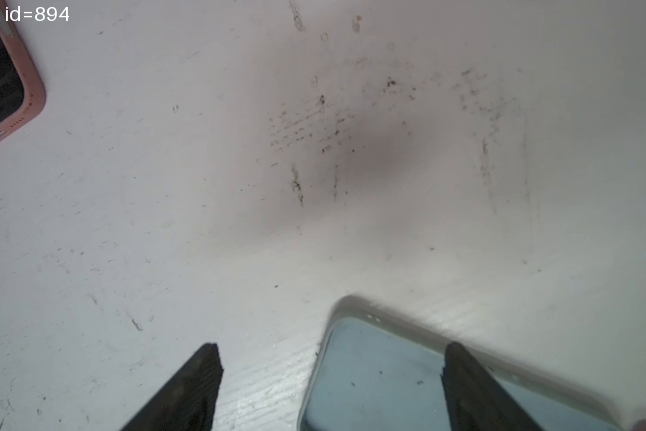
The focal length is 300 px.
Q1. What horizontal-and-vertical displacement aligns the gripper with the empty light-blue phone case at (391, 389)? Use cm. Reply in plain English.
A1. Slide 3.3 centimetres right and 7.2 centimetres down.

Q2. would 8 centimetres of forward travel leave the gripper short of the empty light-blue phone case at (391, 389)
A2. no

